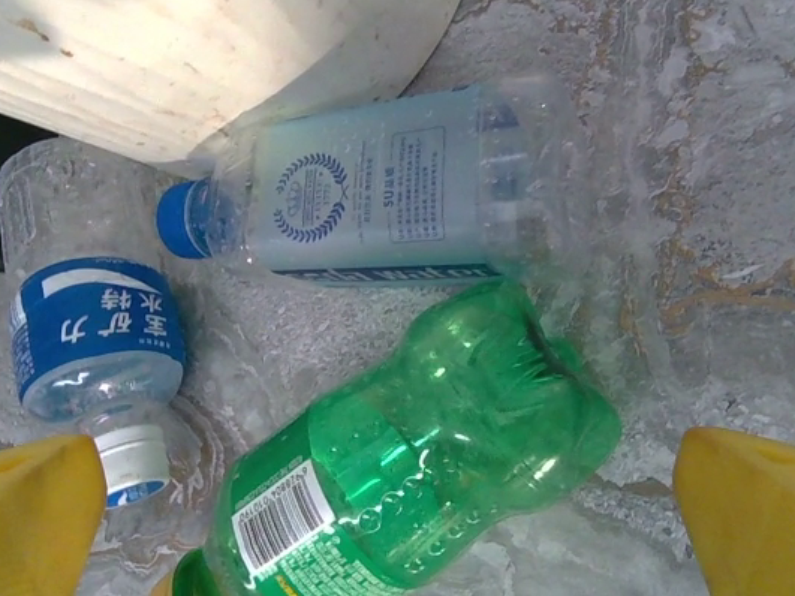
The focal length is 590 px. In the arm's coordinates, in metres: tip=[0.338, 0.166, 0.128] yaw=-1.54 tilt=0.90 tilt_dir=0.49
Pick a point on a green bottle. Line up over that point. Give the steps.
Green bottle: pixel (412, 464)
Going straight down, the gripper lands at: (506, 454)
Offset right in the picture ≈ -0.024 m
Offset up in the picture ≈ -0.002 m
Picture right, in the arm's axes = (cos(yaw), sin(yaw)) = (cos(-1.54), sin(-1.54)) = (0.031, -1.000)
Picture up, in the arm's axes = (-sin(yaw), cos(yaw)) = (1.000, 0.031)
Move = offset right * picture right + offset up * picture up = -0.024 * (0.031, -1.000) + (-0.002) * (1.000, 0.031) = (-0.003, 0.024) m
New position = tip + move = (0.338, 0.166) + (-0.003, 0.024) = (0.335, 0.190) m
Distance to move = sqrt((-0.003)^2 + 0.024^2) = 0.024 m
Already lined up (within 0.02 m)? 0.024 >= 0.02, so no
